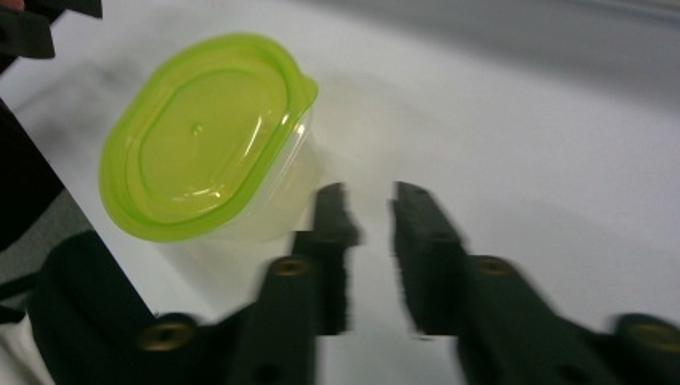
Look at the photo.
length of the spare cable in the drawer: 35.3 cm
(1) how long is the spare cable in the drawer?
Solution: the spare cable in the drawer is 35.3 cm long.
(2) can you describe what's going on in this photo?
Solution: a clear plastic container with a bright green lid sits on a white tabletop, close to the table's edge. the dark fingers of a gripper reach in from the bottom of the view, and some dark shapes and grey floor show past the table on the left.
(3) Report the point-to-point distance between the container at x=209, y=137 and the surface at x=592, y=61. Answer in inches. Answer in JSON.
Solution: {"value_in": 7.3}
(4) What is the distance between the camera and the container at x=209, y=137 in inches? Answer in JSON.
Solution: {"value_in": 6.2}
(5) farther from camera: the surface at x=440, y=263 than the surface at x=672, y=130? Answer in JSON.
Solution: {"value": false}
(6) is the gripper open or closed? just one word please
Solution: open
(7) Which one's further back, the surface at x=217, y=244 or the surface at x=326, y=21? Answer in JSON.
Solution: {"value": "surface at x=326, y=21"}
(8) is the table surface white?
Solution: yes, it's white
